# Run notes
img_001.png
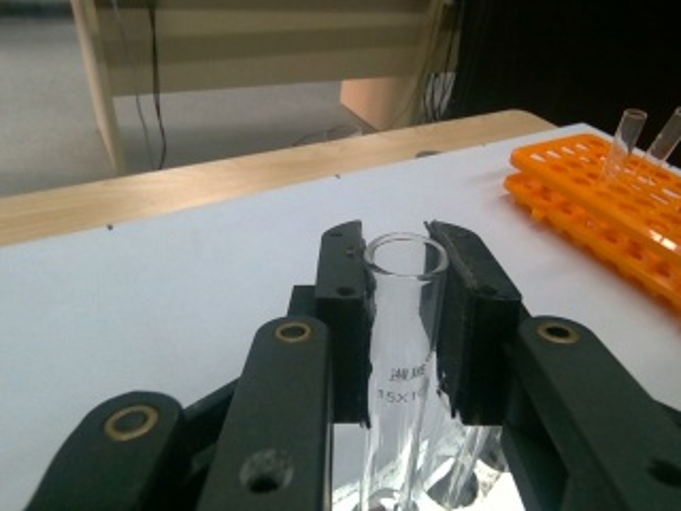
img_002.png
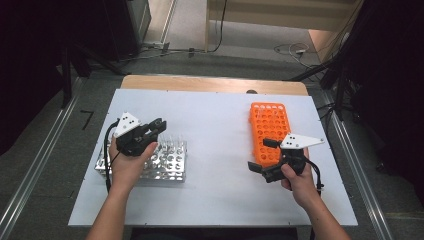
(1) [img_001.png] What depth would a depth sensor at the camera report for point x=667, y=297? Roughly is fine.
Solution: That's 0.32 m.
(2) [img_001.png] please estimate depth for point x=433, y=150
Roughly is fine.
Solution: Depth: 0.55 m.
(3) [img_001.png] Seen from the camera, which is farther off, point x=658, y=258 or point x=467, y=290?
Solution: I think point x=658, y=258.
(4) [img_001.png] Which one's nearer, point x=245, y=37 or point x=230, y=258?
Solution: Point x=230, y=258 is closest.
